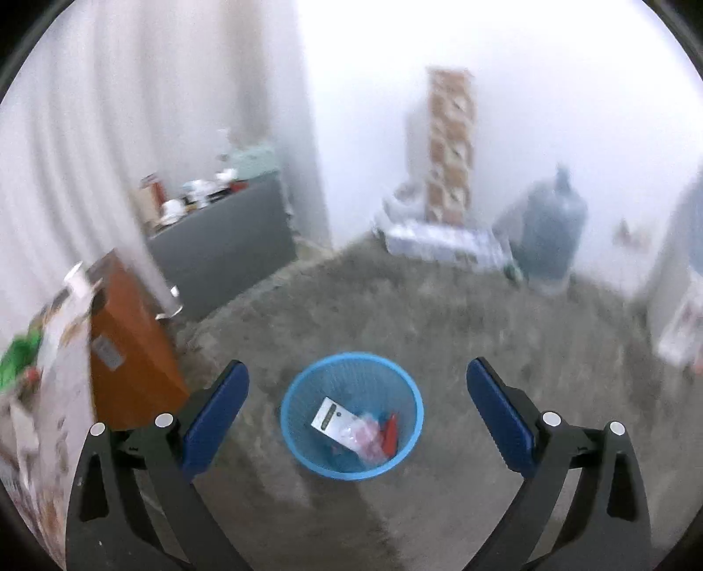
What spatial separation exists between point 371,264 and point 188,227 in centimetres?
73.0

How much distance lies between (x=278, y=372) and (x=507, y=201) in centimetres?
116.2

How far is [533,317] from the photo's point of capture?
77.5cm

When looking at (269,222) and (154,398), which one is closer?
(154,398)

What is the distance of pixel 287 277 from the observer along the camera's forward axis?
107.0 cm

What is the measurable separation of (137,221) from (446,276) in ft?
4.025

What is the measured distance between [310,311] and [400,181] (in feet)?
3.046

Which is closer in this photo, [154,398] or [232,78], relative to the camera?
[154,398]

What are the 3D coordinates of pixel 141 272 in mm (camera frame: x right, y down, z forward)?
(-879, -58, 839)

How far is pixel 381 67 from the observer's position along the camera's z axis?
981 mm

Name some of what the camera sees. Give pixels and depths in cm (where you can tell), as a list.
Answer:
- white packet (330, 417)
- grey cabinet (219, 245): 95.2 cm

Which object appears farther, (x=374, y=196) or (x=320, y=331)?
(x=374, y=196)

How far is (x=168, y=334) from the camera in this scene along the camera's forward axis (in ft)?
2.817

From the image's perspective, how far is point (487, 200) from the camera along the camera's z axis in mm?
1127

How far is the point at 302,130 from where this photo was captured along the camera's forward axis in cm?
95.4

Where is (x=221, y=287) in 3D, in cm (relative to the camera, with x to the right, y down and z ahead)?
(-56.8, 0.2, 103.0)

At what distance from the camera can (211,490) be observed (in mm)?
439

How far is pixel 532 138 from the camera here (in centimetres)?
80.8
